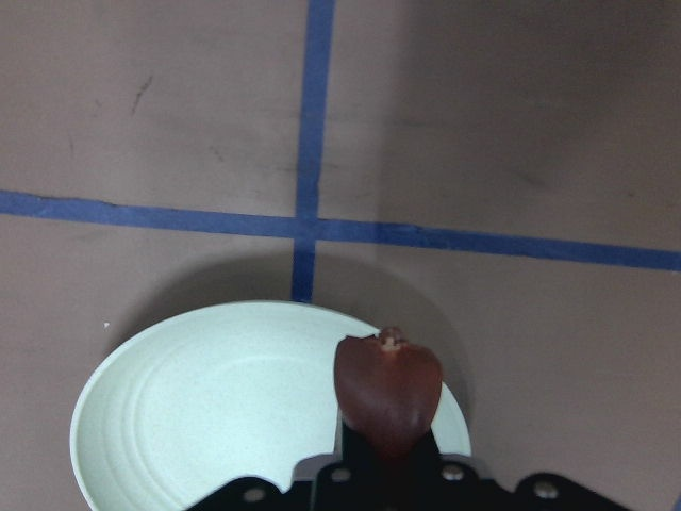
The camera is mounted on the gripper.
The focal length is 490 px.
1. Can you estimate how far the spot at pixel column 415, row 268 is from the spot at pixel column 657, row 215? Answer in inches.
Approx. 4.3 inches
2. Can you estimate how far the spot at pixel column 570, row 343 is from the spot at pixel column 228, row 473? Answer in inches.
Approx. 7.8 inches
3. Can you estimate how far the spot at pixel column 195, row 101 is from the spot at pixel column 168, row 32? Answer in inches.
Approx. 1.0 inches
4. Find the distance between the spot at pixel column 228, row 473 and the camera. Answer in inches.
Approx. 10.8 inches
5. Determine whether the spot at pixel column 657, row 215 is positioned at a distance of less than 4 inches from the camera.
Nope
